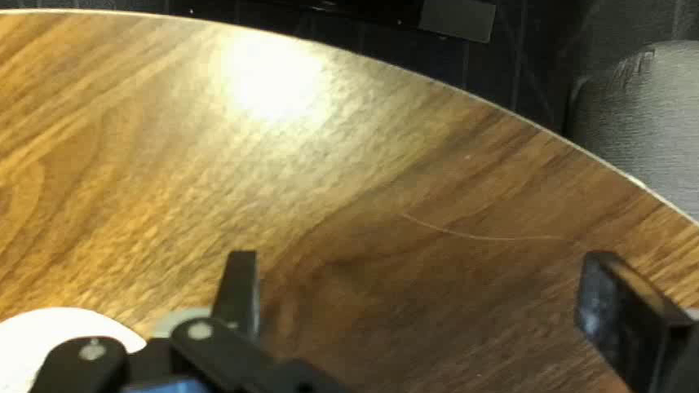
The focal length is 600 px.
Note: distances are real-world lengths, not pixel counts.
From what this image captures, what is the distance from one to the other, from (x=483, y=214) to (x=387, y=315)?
4.8 cm

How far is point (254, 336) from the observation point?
0.14 metres

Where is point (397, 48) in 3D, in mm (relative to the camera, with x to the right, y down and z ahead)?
(95, -297, 1218)

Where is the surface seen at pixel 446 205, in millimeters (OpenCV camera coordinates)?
(33, 3, 210)

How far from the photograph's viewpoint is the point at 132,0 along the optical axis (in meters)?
1.21

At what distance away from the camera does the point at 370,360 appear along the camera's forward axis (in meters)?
0.21

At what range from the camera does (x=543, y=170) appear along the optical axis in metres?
0.21

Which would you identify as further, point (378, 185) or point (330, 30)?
point (330, 30)

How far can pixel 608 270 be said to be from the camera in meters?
0.15

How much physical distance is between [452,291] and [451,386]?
0.03m

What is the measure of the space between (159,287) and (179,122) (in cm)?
5.8

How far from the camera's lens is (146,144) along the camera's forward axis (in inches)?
8.01

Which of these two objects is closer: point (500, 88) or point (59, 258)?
point (59, 258)

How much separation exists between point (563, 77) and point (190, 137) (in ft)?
3.78

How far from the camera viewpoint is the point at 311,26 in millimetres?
1215

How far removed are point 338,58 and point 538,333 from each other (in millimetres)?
118

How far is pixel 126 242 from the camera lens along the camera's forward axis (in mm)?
204

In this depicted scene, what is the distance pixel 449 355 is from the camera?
0.21m

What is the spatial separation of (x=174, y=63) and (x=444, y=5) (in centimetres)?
107.1

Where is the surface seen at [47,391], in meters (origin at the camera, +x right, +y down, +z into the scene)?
(-0.048, 0.031, 0.092)
